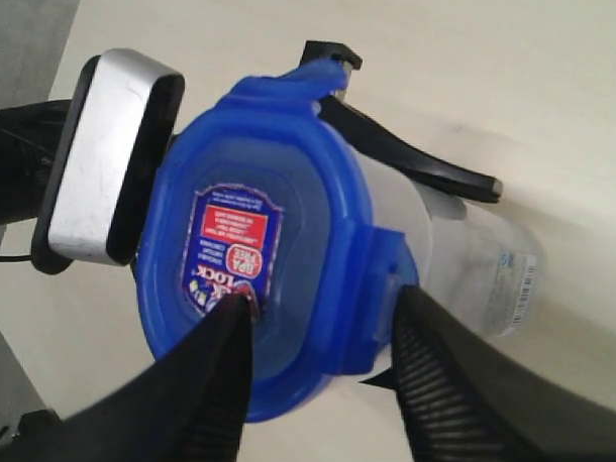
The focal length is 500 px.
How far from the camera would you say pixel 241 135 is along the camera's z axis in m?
0.128

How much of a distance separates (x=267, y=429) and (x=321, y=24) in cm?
27.1

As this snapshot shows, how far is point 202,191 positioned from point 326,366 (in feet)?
0.190

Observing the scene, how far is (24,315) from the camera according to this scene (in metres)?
0.536

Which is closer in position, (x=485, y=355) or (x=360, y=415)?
(x=485, y=355)

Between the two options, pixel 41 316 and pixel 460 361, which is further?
pixel 41 316

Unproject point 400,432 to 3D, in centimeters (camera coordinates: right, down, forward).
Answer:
(5.1, 11.1, 28.1)

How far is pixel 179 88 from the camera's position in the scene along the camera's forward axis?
0.155 metres

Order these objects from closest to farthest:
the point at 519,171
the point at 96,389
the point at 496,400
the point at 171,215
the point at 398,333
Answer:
1. the point at 496,400
2. the point at 398,333
3. the point at 171,215
4. the point at 519,171
5. the point at 96,389

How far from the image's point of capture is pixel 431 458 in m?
0.093

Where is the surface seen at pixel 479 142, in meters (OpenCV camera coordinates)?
(0.090, -0.047, 0.264)

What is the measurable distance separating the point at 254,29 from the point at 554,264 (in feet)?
0.847

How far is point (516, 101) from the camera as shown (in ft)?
0.835

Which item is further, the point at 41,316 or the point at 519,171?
the point at 41,316

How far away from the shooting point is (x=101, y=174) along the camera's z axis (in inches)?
6.01

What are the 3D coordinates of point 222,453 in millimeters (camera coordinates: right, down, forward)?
(-15, 39, 90)

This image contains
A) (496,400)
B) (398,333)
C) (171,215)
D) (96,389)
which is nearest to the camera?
(496,400)

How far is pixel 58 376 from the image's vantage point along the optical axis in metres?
0.490

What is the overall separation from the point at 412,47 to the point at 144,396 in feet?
0.876

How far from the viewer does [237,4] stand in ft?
1.233

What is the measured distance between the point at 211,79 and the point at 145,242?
0.270 metres

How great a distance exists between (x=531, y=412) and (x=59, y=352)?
0.513m

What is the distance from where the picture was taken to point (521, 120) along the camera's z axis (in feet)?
0.829
